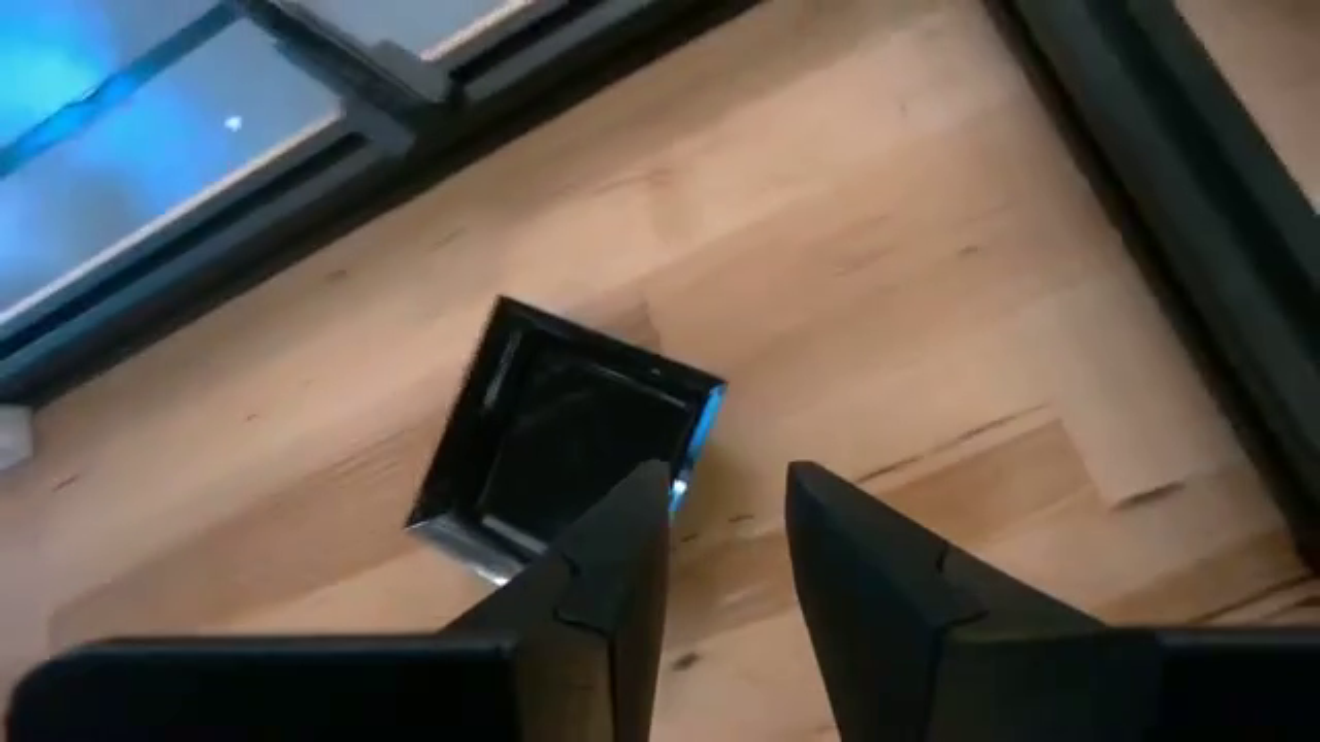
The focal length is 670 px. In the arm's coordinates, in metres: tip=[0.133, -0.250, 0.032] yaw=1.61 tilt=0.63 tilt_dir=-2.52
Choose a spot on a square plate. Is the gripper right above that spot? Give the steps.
Square plate: at (568, 442)
Spot straight below the gripper: (797, 483)
Error right in the picture ≈ -0.055 m
Error up in the picture ≈ 0.010 m
Picture right, in the arm's axes = (cos(yaw), sin(yaw)) = (cos(1.61), sin(1.61)) = (-0.039, 0.999)
Picture up, in the arm's axes = (-sin(yaw), cos(yaw)) = (-0.999, -0.039)
Move = error right · picture right + error up · picture up = -0.055 · (-0.039, 0.999) + 0.010 · (-0.999, -0.039) = (-0.008, -0.055) m
Target = tip + move = (0.133, -0.250) + (-0.008, -0.055) = (0.125, -0.305) m
Distance to move = √((-0.008)² + (-0.055)²) = 0.056 m
Lined up (within 0.02 m)? 0.056 ≥ 0.02, so no
